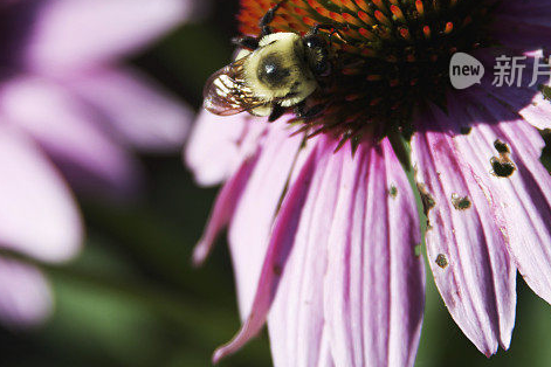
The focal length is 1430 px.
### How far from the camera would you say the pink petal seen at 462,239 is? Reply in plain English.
14.9 centimetres, roughly.

